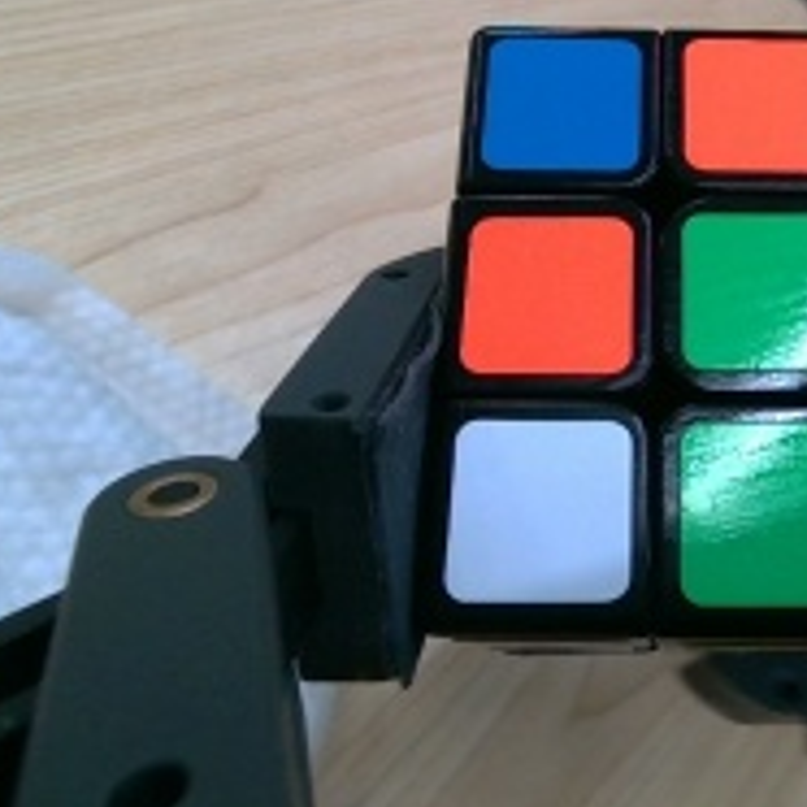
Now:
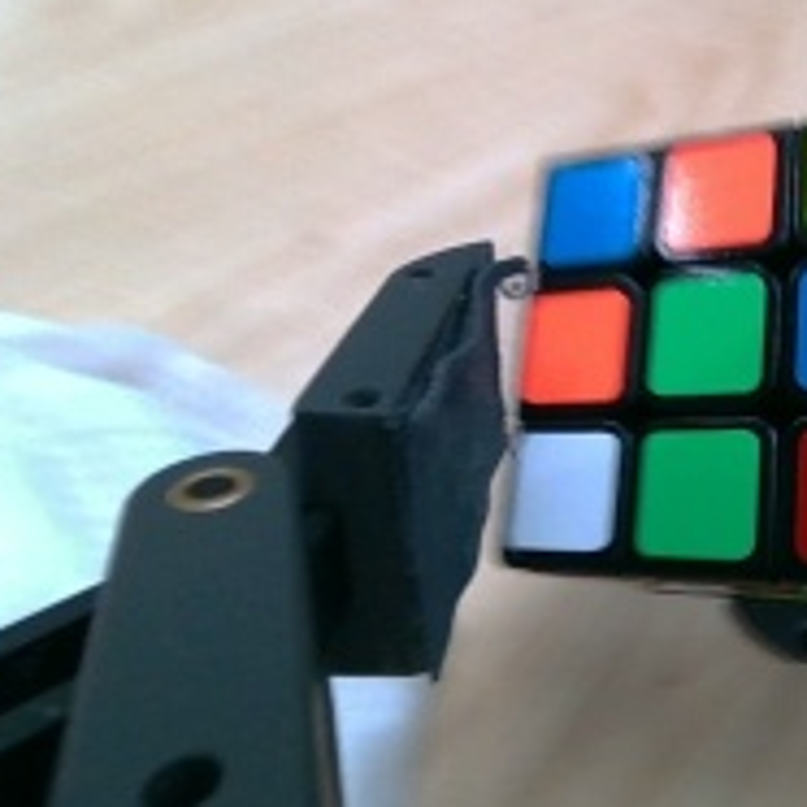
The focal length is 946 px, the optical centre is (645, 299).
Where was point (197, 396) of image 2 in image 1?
[91, 338]
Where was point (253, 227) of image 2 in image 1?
[181, 166]
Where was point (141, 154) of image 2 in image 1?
[61, 65]
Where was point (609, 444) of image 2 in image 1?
[619, 438]
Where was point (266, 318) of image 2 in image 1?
[185, 266]
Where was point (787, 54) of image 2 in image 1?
hidden
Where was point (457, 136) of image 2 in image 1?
[409, 107]
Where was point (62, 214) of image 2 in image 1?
out of view
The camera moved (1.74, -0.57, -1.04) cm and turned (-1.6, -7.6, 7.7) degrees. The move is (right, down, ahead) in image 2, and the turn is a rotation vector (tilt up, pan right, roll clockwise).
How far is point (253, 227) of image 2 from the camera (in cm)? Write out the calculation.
In image 1: (181, 166)
Lens distortion: small
With the camera's turn undone = (181, 166) rotated by (1.6, 7.6, -7.7) degrees = (312, 199)
Disparity in x = 312 − 253 = 59 px
Pixels from centre = 312 − 645 = -333 px
Depth = (focal length × move right − pixels from centre × move ahead) ÷ disparity = (946 × 1.74 − (-333) × (-1.04)) ÷ 59 = (1646.04 − 346.32) ÷ 59 = 1299.72 ÷ 59 = 22.0 cm
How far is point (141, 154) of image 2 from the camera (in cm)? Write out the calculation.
In image 1: (61, 65)
Lens distortion: small
With the camera's turn undone = (61, 65) rotated by (1.6, 7.6, -7.7) degrees = (194, 122)
Disparity in x = 194 − 141 = 53 px
Pixels from centre = 194 − 645 = -451 px
Depth = (focal length × move right − pixels from centre × move ahead) ÷ disparity = (946 × 1.74 − (-451) × (-1.04)) ÷ 53 = (1646.04 − 469.04) ÷ 53 = 1177 ÷ 53 = 22.2 cm
